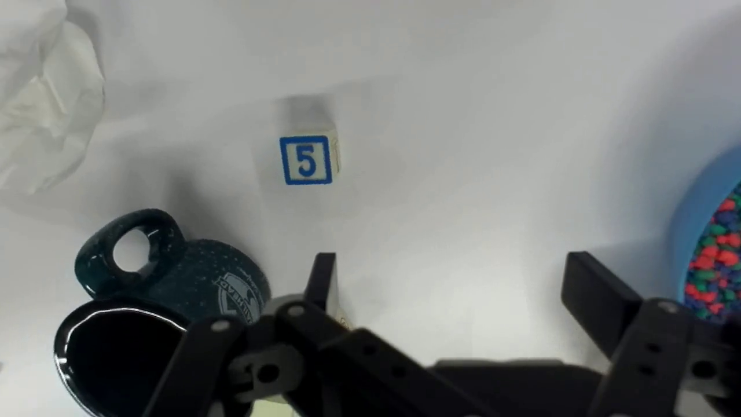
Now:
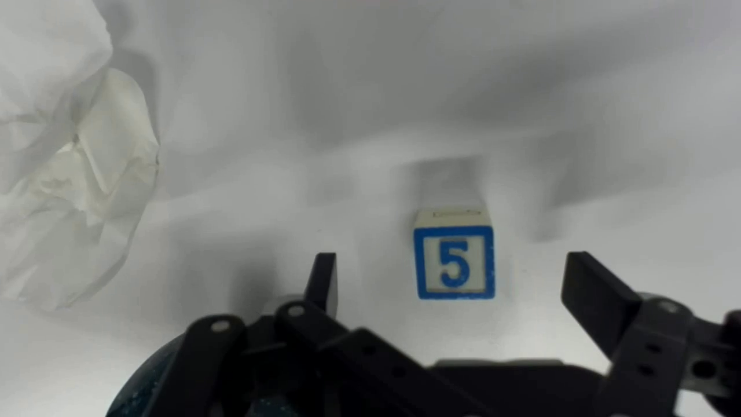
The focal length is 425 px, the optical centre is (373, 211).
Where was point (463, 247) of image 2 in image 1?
[310, 149]
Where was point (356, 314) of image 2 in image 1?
[253, 205]
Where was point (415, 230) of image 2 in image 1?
[280, 139]
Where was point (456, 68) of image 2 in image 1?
[310, 33]
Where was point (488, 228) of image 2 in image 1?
[325, 137]
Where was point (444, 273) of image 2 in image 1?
[301, 167]
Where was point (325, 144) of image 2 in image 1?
[225, 83]
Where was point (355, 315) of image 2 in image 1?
[252, 205]
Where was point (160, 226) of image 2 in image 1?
[108, 141]
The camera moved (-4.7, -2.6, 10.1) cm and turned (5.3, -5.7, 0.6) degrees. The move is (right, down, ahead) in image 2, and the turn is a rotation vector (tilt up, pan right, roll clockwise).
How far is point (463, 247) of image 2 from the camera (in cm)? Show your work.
Same point in image 1: (310, 149)
Lens distortion: small
With the camera's turn undone = (310, 149) rotated by (-5.3, 5.7, -0.6) degrees = (353, 190)
Shift in x = 353 − 463 = -110 px
Pixels from centre = 353 − 373 = -20 px
Depth = (focal length × move right − pixels from centre × move ahead) / shift = (425 × (-4.7) − (-20) × 10.1) / (-110) = (-1997.5 − (-202)) / (-110) = -1795.5 / (-110) = 16.3 cm
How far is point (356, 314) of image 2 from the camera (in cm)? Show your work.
Same point in image 1: (253, 205)
Lens distortion: small
With the camera's turn undone = (253, 205) rotated by (-5.3, 5.7, -0.6) degrees = (297, 245)
Shift in y = 245 − 314 = -69 px
Pixels from centre = 245 − 211 = 34 px
Depth = (focal length × move down − pixels from centre × move ahead) / shift = (425 × (-2.6) − 34 × 10.1) / (-69) = (-1105 − 343.4) / (-69) = -1448.4 / (-69) = 21.0 cm
